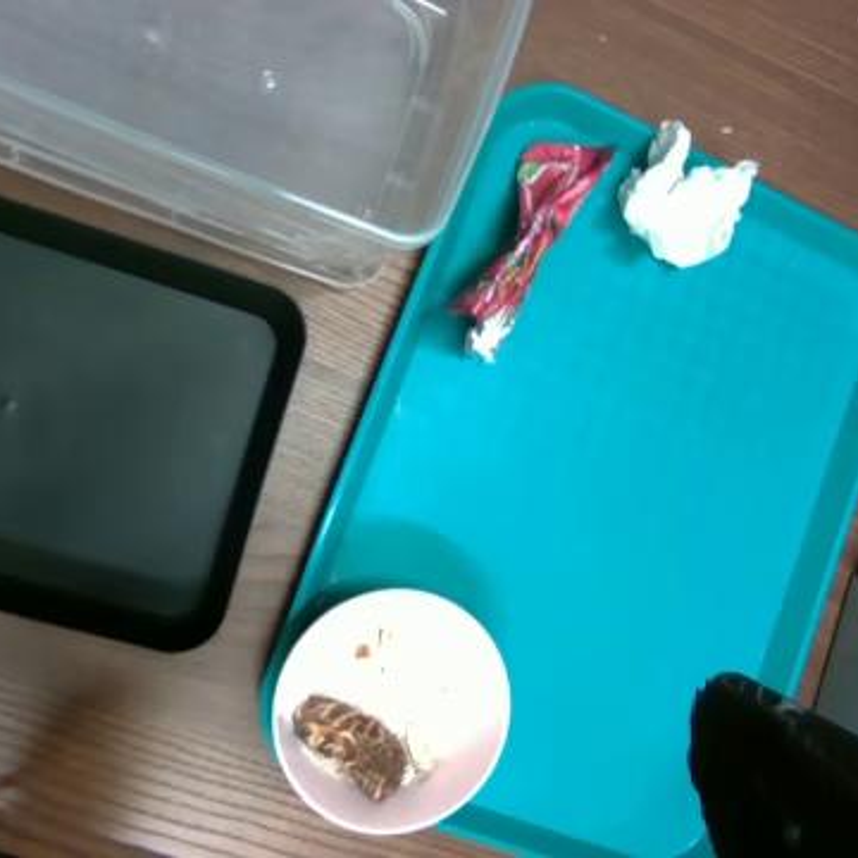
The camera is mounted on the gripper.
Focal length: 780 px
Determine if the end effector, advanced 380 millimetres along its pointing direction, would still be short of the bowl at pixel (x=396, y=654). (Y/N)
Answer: N.
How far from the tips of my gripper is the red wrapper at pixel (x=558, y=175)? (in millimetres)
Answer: 394 millimetres.
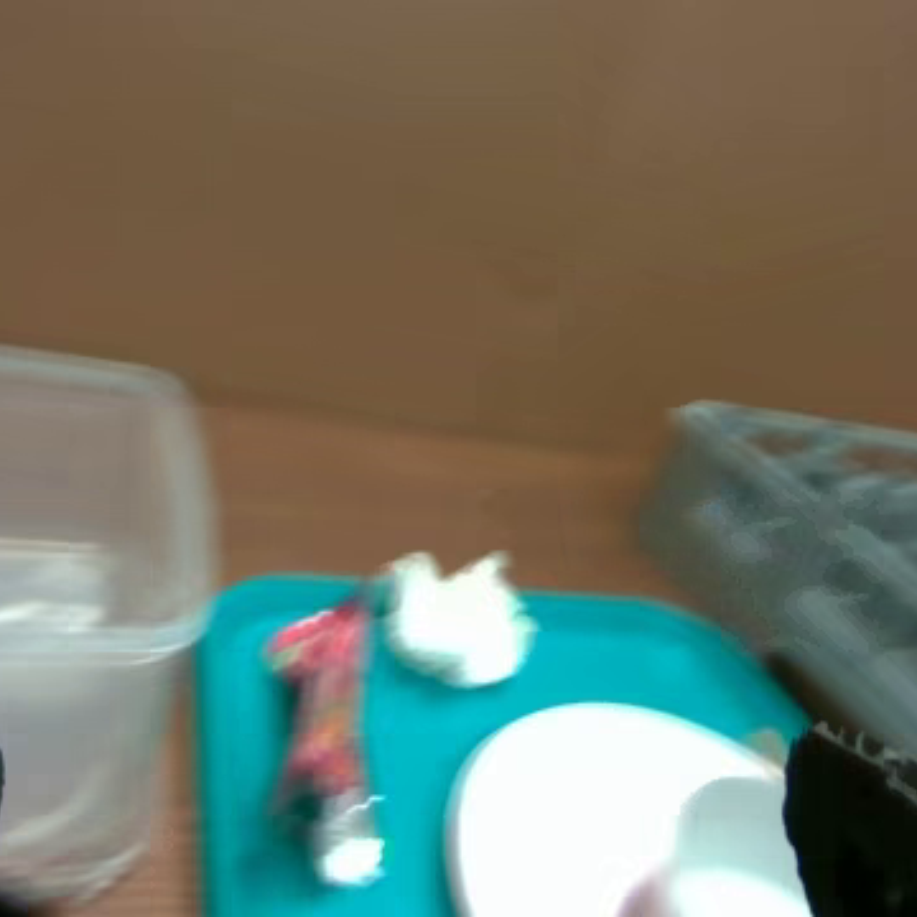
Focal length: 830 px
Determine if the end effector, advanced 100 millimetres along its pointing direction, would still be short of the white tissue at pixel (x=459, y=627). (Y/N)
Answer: Y.
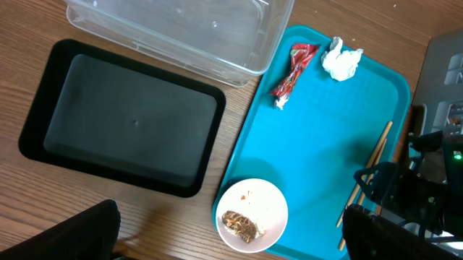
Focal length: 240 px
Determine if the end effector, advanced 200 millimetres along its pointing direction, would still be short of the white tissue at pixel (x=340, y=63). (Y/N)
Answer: Y.
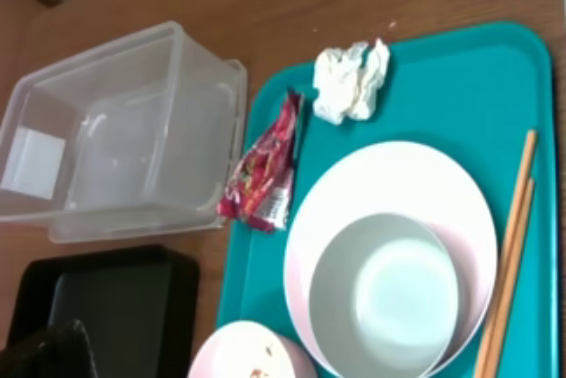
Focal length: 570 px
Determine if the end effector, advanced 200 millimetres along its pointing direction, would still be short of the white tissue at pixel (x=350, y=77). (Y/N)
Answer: Y.
